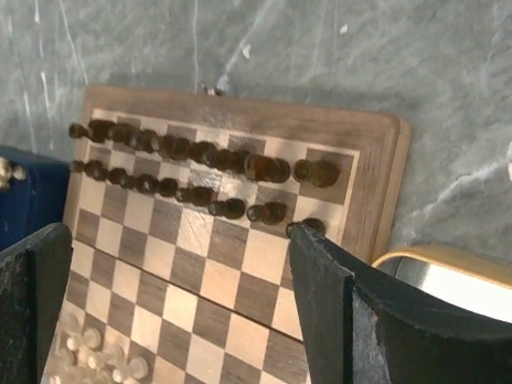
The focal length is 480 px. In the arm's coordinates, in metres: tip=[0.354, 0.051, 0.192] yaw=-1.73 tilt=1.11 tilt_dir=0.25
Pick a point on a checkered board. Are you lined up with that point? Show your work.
Checkered board: pixel (226, 383)
Where the gripper would land if it went straight down: (367, 228)
Gap right in the picture: about -0.102 m
Gap up in the picture: about -0.107 m
Picture right, in the arm's axes = (cos(yaw), sin(yaw)) = (cos(-1.73), sin(-1.73)) = (-0.159, -0.987)
Picture up, in the arm's axes = (-sin(yaw), cos(yaw)) = (0.987, -0.159)
Move = gap right * picture right + gap up * picture up = -0.102 * (-0.159, -0.987) + (-0.107) * (0.987, -0.159) = (-0.089, 0.118) m
Goal = tip + move = (0.354, 0.051) + (-0.089, 0.118) = (0.265, 0.169) m
Length of the move = sqrt((-0.089)^2 + 0.118^2) = 0.148 m
Lined up (within 0.02 m)? 0.148 >= 0.02, so no
